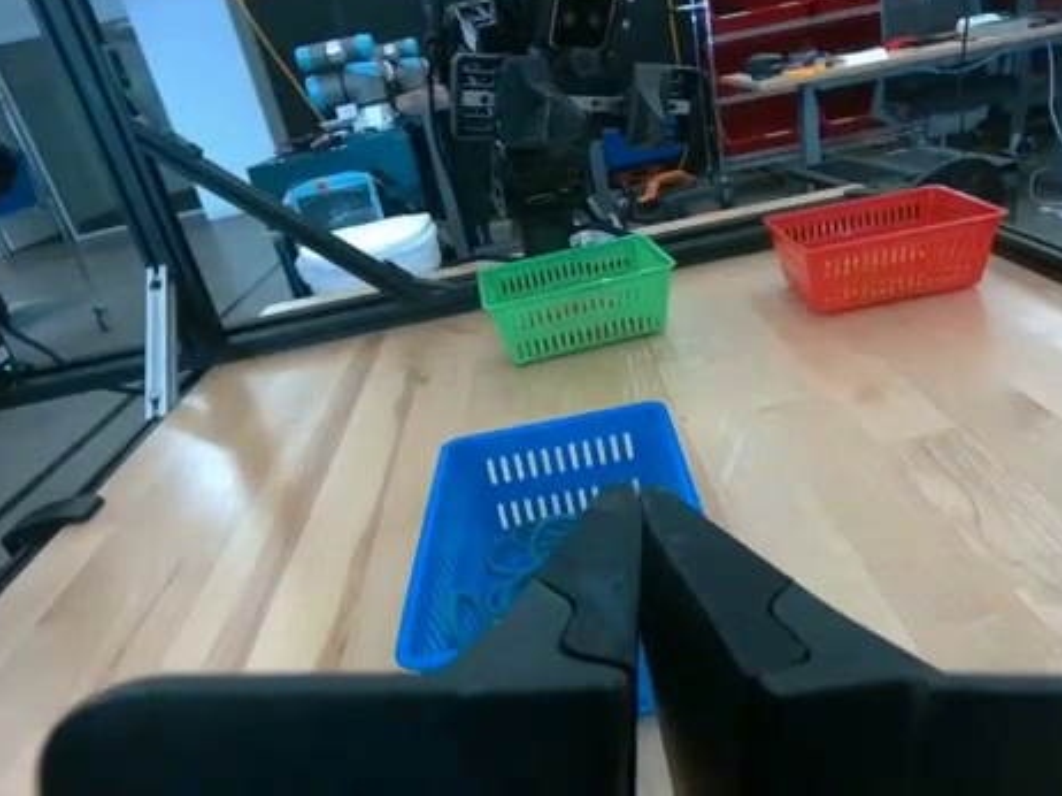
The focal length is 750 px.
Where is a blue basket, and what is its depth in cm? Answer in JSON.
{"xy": [518, 475], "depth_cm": 37.7}
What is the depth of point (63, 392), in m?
0.741
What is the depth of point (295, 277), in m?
2.563
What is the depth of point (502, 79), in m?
0.493
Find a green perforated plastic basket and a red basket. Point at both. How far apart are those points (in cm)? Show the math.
Green perforated plastic basket: pixel (575, 300), depth ≈ 57.0 cm
Red basket: pixel (872, 251), depth ≈ 54.1 cm
Difference in the image plane ≈ 21.8 cm
Depth difference = 57.0 − 54.1 = 2.9 cm
Total distance = √(difference in the image plane² + depth difference²) = √(21.8² + 2.9²) = 22.0 cm
